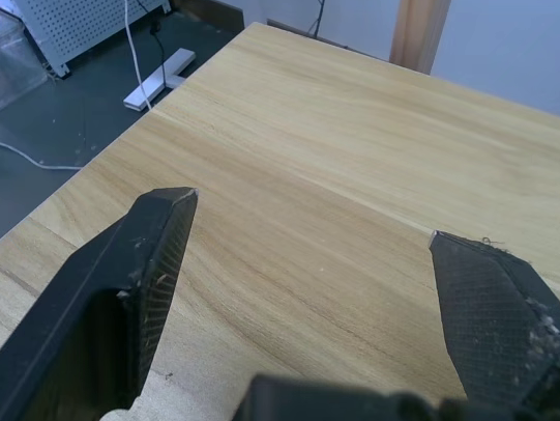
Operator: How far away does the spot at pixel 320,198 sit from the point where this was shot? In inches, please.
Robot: 8.0 inches
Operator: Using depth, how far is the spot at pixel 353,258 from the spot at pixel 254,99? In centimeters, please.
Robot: 13.1 centimeters
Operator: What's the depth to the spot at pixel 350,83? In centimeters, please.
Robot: 25.5 centimeters
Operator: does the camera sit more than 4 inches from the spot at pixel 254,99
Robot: yes
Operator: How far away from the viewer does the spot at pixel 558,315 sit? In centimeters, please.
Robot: 6.5 centimeters
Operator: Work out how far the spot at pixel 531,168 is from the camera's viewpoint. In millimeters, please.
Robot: 197 millimeters
